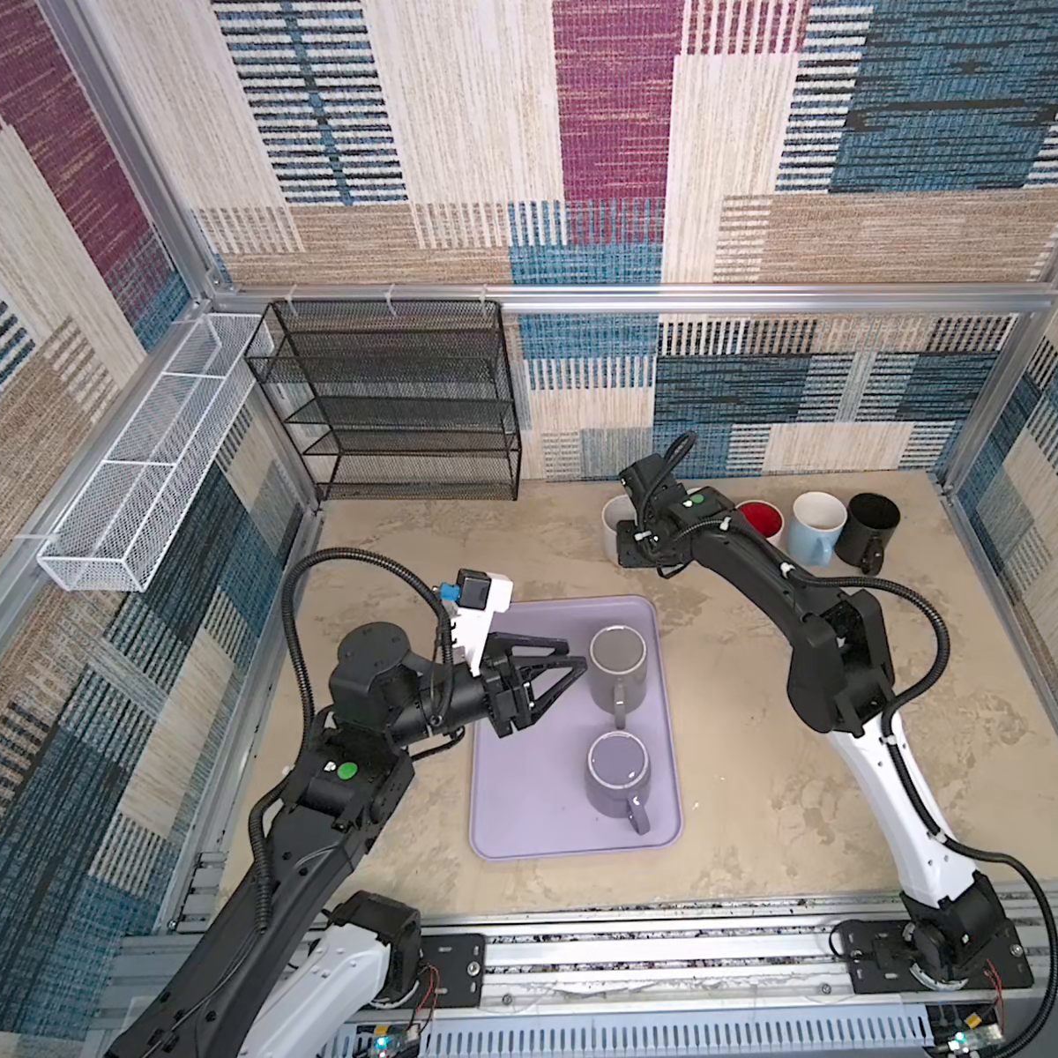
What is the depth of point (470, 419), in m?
1.159
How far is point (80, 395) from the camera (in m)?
0.736
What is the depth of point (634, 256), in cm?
93.8
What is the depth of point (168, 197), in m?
0.839
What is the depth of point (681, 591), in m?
1.089
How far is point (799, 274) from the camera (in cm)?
96.8
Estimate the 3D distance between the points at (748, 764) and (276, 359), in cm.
86.1
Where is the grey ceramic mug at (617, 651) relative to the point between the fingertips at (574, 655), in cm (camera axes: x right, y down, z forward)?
4.7, 2.8, 20.7
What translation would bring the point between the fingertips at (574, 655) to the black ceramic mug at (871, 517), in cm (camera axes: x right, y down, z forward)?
44.6, -15.6, 37.1
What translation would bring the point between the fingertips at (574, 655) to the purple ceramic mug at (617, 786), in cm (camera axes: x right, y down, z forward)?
4.5, 17.5, 12.0
